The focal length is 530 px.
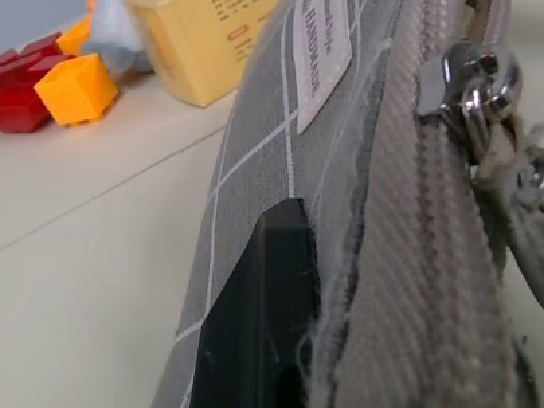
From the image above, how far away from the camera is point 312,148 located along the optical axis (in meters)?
0.109

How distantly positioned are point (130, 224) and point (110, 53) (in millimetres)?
152

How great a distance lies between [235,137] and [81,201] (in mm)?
132

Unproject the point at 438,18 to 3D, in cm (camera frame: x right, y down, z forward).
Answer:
(2.2, -2.5, 7.0)

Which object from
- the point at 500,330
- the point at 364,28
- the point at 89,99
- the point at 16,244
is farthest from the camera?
the point at 89,99

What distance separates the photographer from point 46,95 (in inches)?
12.51

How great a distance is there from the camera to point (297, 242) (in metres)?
0.077

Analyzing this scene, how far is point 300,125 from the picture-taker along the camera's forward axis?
116 millimetres

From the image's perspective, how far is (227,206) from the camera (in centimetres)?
14.0

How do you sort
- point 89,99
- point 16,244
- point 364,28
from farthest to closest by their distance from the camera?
point 89,99
point 16,244
point 364,28

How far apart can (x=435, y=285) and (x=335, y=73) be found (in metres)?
0.063

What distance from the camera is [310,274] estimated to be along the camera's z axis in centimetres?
7.2

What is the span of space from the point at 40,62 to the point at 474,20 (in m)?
0.346

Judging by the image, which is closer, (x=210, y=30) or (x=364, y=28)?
(x=364, y=28)

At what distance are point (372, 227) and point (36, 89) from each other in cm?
30.5

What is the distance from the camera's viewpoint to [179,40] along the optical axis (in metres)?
0.266

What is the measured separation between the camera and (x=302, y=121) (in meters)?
0.116

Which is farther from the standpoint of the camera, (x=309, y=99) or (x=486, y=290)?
(x=309, y=99)

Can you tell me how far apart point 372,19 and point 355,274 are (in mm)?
54

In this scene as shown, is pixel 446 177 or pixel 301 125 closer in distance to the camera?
pixel 446 177

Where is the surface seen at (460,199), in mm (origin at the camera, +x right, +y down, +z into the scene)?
(20, -1, 58)

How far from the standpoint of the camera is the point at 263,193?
0.404 feet

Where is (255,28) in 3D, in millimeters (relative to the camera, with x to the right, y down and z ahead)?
(-9, -95, 284)
